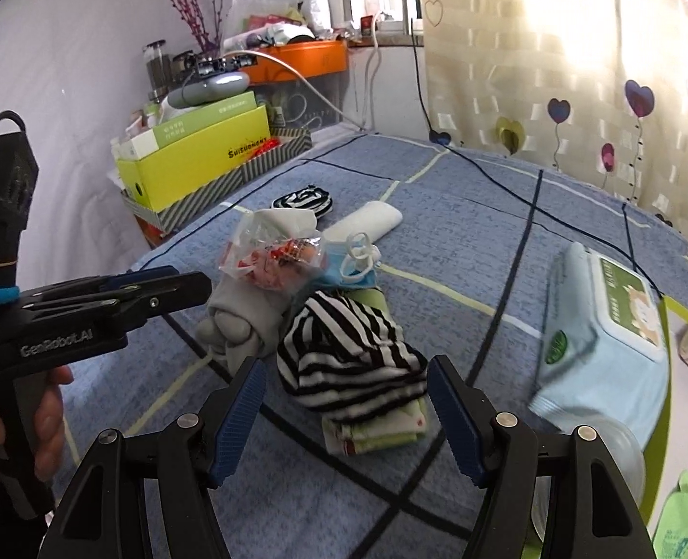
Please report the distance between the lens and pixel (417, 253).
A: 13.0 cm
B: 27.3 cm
B
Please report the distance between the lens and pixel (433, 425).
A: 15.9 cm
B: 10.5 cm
A
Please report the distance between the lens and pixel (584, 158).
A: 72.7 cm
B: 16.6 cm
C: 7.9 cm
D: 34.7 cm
D
